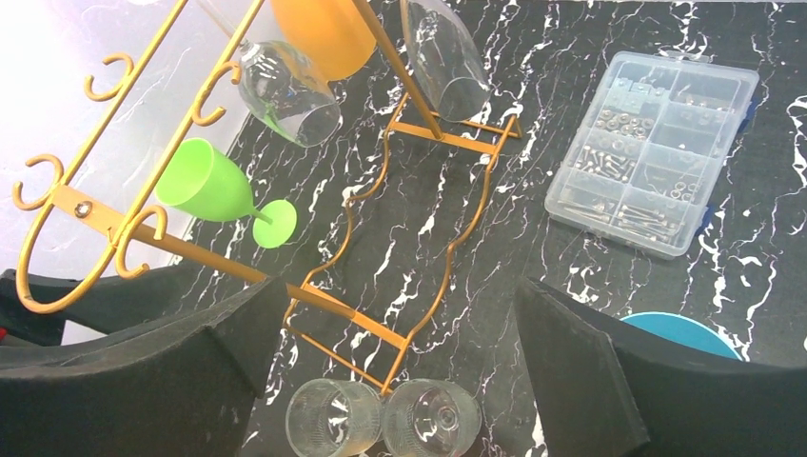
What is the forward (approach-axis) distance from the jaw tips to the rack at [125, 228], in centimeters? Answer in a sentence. The gripper's remaining advance to be level with the rack is 4.3 centimeters.
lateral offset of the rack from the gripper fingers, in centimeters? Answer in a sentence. The horizontal offset in the image from the tool tip to the rack is 12.2 centimeters left.
